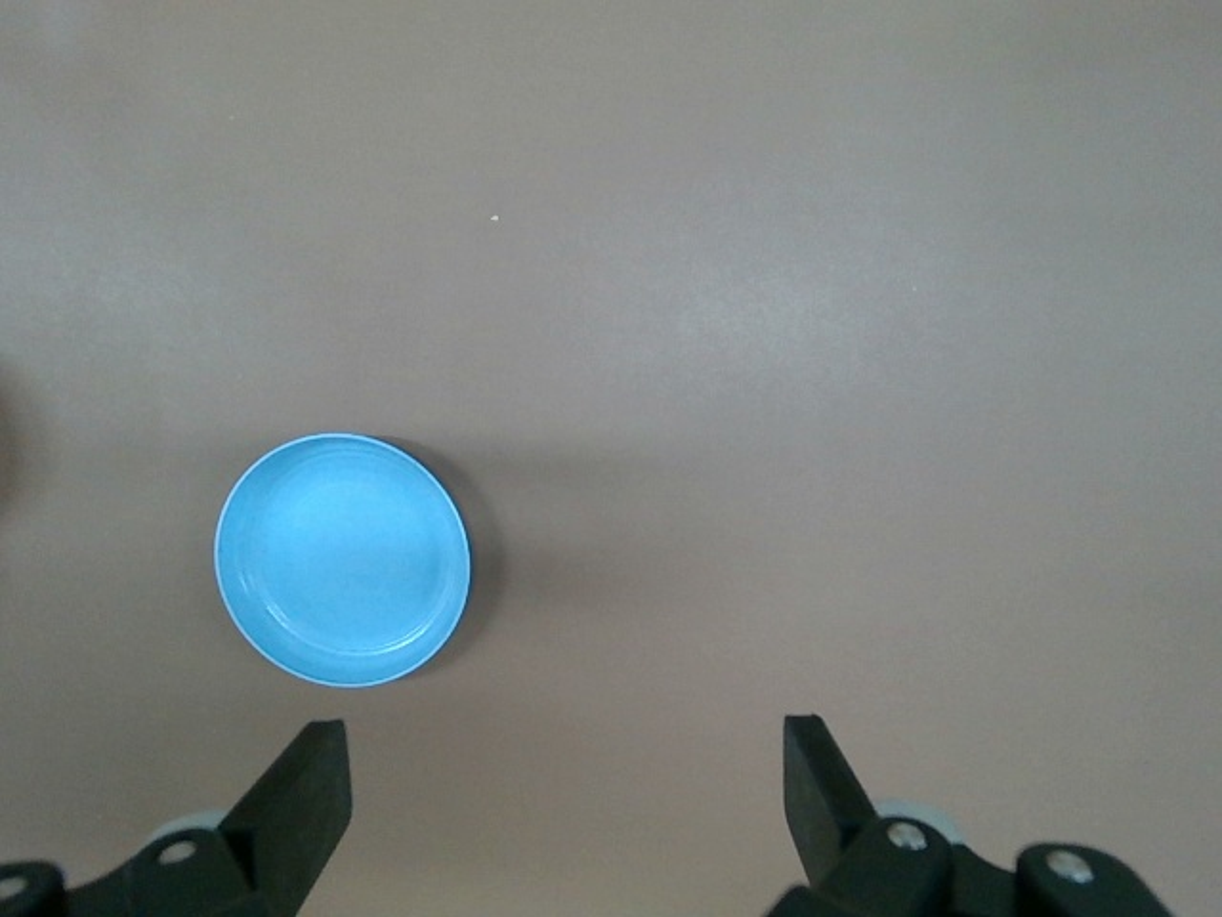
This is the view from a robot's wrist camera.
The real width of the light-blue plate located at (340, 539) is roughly 195 millimeters.
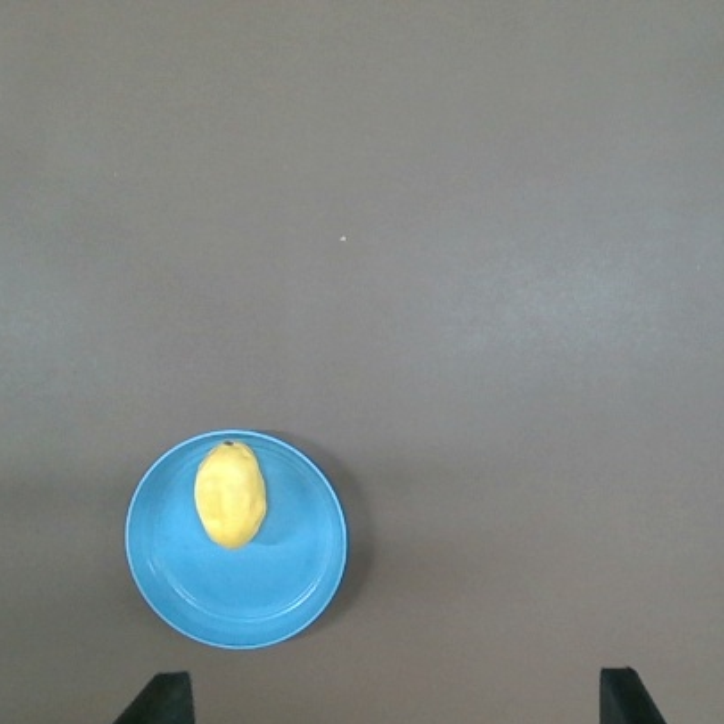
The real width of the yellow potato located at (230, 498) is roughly 54 millimeters.
